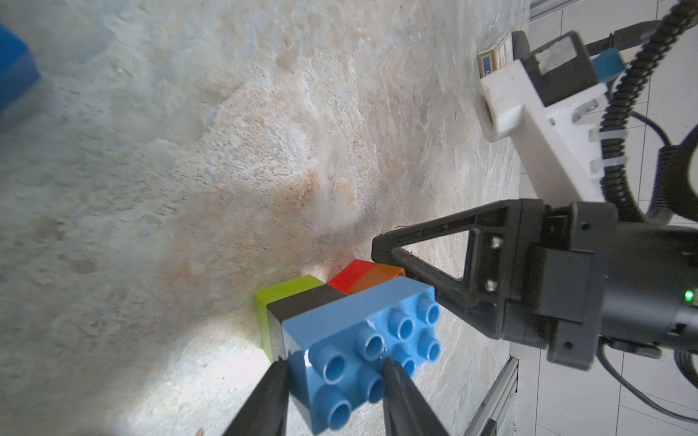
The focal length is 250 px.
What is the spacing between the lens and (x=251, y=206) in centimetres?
11.2

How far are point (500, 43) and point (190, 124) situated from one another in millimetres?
380

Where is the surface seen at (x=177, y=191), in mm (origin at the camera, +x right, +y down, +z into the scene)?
(-65, -9, 91)

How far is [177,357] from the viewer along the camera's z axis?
0.092 m

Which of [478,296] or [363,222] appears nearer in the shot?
[478,296]

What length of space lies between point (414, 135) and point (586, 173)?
0.112 metres

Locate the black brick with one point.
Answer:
[300, 305]

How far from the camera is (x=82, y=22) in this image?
0.073m

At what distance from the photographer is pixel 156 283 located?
0.284ft

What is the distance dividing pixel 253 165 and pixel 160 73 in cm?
4.3

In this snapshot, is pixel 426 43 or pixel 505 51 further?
pixel 505 51

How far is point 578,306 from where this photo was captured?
0.379 feet

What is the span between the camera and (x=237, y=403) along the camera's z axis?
0.109 metres

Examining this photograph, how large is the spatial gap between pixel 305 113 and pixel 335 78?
3.2 centimetres

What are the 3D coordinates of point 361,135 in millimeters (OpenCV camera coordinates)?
(8, -50, 167)

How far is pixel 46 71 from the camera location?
6.8cm

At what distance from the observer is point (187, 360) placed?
94 millimetres

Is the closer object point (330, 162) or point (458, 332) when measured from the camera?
point (330, 162)
